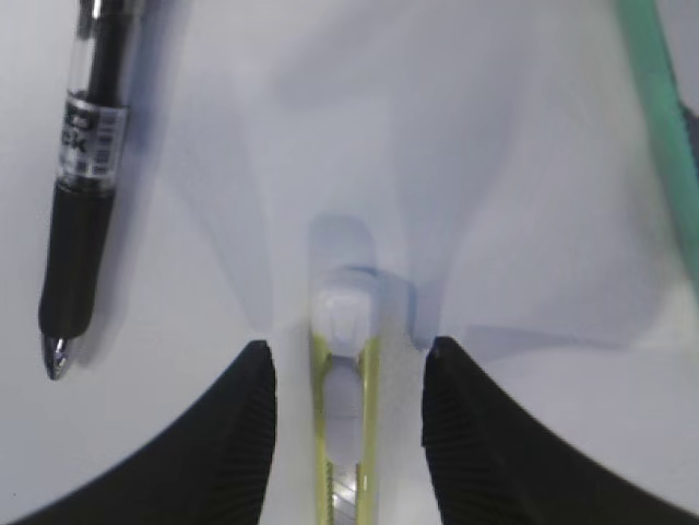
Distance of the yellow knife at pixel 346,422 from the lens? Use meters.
0.124 meters

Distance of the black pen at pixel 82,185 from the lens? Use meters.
0.112 meters

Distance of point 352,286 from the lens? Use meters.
0.115 meters

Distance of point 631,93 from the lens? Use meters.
0.102 meters

